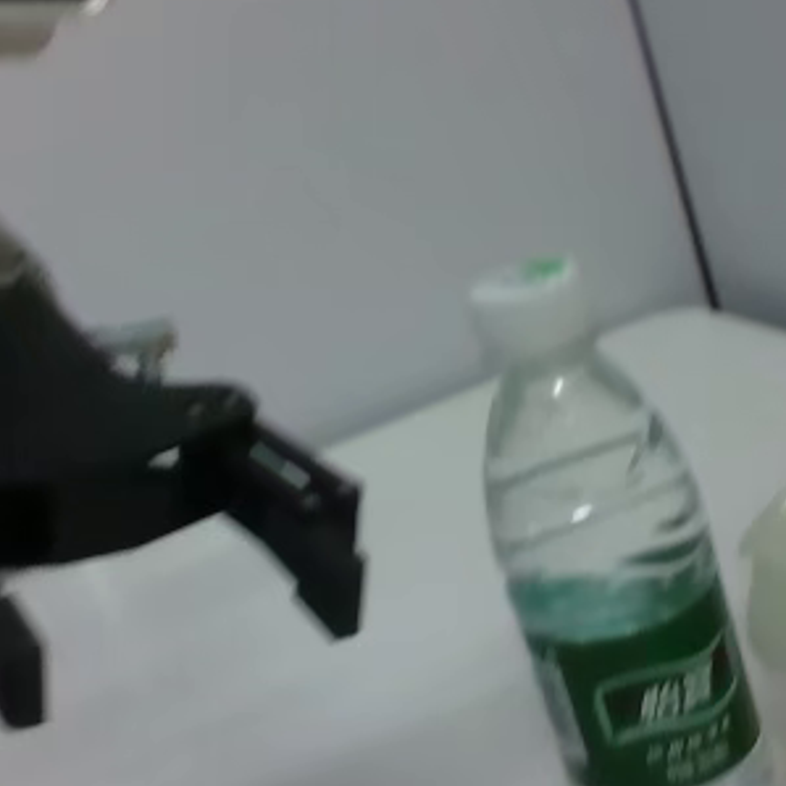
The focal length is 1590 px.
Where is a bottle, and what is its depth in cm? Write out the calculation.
Location: (592, 506)
Edge pixels: (511, 596), (711, 539)
Span in the image = sqrt((711 - 511)^2 + (596 - 539)^2) = 208 px
Actual span: about 5.7 cm
Distance = focal length * actual span / span in the image = 1590 * 5.7 / 208 = 43.6 cm
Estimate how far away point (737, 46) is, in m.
0.837
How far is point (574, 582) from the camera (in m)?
0.430
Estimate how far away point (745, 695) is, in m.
0.456
